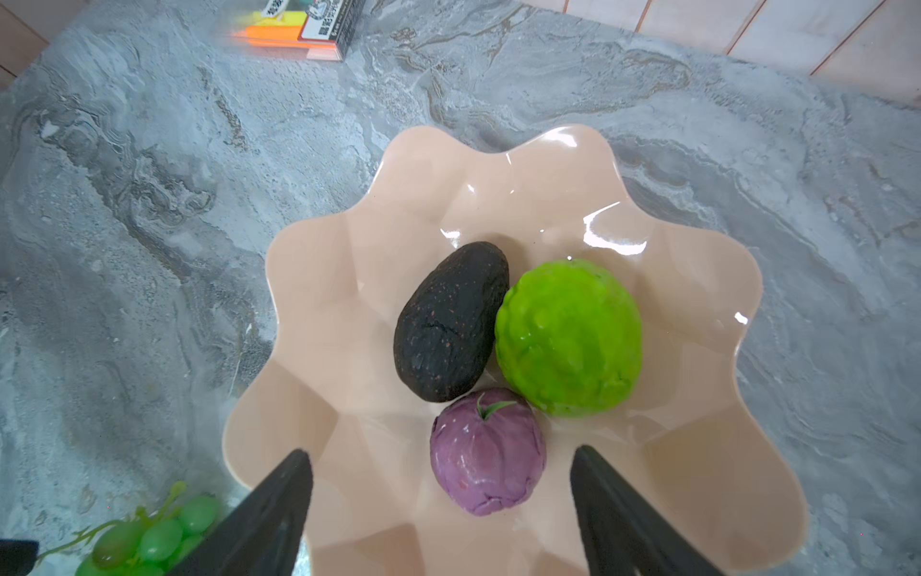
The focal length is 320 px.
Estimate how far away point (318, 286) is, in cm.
18.9
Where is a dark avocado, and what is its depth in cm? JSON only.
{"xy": [446, 325], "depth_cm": 16.9}
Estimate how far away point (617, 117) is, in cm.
25.6
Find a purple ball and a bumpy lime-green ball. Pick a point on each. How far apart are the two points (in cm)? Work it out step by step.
Purple ball: at (487, 454), depth ≈ 14.6 cm
Bumpy lime-green ball: at (567, 320), depth ≈ 13.9 cm
Offset across the image ≈ 6.6 cm
Depth offset = 14.6 − 13.9 = 0.7 cm
Total distance = √(offset across the image² + depth offset²) = √(6.6² + 0.7²) = 6.6 cm
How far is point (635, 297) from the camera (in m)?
0.183
